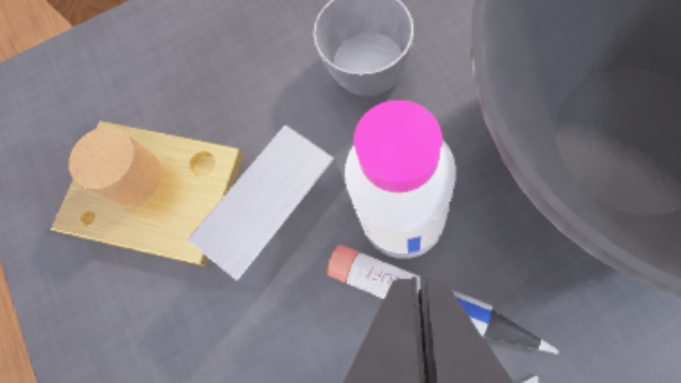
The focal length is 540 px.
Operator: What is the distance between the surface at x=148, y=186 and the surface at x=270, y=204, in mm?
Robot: 81
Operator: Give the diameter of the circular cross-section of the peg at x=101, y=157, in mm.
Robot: 32
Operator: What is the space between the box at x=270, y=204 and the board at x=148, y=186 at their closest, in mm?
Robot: 6
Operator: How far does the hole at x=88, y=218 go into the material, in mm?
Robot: 5
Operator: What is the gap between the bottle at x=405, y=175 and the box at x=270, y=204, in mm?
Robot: 14
